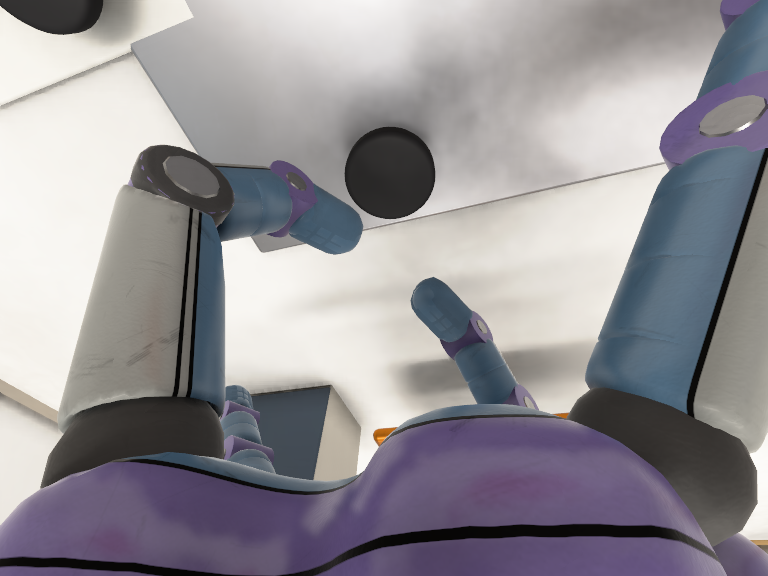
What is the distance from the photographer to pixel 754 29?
0.068m

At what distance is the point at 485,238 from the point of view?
277mm

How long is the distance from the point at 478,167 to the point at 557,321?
0.191 m

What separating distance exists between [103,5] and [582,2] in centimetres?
25.1

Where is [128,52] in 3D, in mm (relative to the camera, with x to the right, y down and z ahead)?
(-149, -138, 198)

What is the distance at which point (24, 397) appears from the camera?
1336 millimetres

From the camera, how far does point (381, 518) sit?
0.029m

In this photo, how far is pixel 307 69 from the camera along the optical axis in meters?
0.197

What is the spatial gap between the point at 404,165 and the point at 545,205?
123mm

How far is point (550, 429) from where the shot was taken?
3.2cm

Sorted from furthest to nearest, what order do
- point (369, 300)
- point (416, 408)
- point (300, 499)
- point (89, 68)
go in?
1. point (416, 408)
2. point (369, 300)
3. point (89, 68)
4. point (300, 499)

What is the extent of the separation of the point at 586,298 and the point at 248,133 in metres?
0.312

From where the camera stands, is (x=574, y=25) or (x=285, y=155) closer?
(x=574, y=25)

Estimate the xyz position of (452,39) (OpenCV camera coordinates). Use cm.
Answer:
(3.7, -13.5, 18.4)

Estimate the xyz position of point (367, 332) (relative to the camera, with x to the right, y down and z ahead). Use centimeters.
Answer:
(-1.8, 4.8, 36.3)

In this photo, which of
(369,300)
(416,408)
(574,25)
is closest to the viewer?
(574,25)

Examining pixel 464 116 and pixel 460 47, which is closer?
pixel 460 47

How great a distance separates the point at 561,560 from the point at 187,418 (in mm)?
52

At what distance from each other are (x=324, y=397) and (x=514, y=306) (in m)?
0.247

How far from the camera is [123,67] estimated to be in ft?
0.683

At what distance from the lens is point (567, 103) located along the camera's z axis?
0.662ft

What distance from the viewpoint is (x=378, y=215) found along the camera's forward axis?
0.730ft

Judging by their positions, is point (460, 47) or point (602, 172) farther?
point (602, 172)
